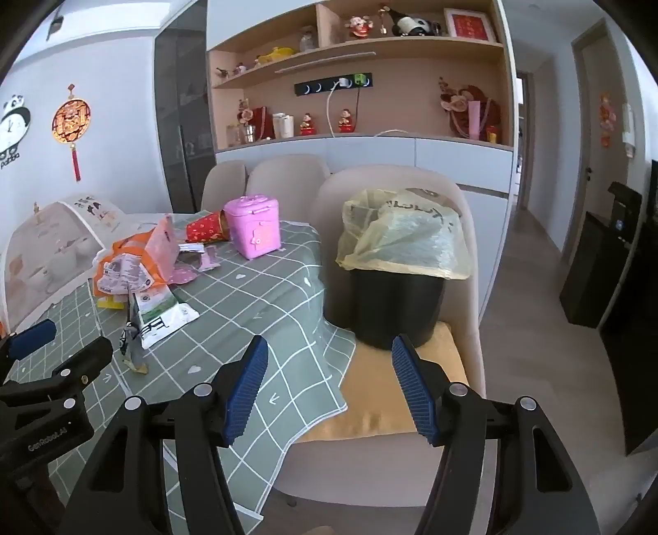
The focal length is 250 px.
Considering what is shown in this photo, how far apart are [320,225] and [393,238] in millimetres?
241

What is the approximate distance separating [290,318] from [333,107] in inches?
54.21

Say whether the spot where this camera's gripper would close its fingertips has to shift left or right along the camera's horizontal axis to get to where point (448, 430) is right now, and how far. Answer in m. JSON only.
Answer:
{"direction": "right", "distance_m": 0.034}

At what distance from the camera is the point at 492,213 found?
0.884 m

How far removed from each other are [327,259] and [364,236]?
187 mm

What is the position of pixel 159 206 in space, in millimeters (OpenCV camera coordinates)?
(-1555, -648, 1893)

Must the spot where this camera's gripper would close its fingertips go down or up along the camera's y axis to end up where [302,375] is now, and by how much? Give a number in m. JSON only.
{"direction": "down", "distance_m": 0.075}

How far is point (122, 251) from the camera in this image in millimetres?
274

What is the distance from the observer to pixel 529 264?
5.759 feet

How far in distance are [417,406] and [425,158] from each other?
1.054 metres

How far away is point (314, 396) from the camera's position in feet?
0.913

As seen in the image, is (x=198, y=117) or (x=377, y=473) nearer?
(x=377, y=473)

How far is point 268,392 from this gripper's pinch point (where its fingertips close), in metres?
0.142

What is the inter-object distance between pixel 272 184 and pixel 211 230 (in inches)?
26.25

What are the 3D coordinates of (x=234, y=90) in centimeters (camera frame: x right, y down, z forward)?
(-65.4, -128.9, 132.1)

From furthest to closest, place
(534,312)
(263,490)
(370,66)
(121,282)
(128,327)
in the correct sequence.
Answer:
(534,312)
(370,66)
(121,282)
(128,327)
(263,490)

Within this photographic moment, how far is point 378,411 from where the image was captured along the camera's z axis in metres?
0.413

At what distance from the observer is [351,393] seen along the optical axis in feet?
1.402

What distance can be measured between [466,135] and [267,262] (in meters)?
1.155

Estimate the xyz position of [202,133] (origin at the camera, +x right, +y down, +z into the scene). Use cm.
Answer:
(-87.8, -99.2, 140.1)

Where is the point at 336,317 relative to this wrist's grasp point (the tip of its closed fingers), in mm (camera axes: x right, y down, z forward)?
(14, 50, 415)

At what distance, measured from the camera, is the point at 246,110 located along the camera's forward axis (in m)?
1.393

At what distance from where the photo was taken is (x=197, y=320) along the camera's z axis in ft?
0.930

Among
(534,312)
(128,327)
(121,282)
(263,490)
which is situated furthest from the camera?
(534,312)

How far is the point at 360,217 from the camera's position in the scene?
1.296ft

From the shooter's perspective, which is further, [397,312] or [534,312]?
[534,312]

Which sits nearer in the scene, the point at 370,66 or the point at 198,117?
the point at 370,66
